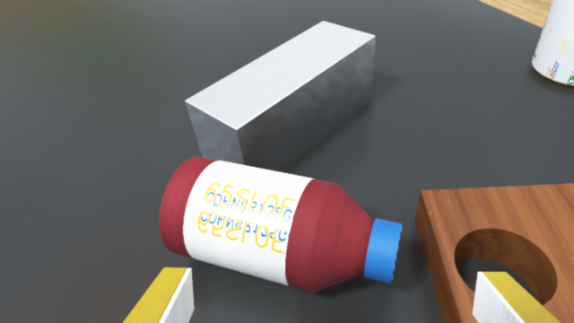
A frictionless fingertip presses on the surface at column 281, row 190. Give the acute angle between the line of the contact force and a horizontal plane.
89 deg.
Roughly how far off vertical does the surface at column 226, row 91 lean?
90 deg.
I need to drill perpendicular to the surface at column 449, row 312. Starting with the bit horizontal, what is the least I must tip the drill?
0 deg.
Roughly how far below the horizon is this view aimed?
42 deg.
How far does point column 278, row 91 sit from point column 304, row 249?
11 cm.
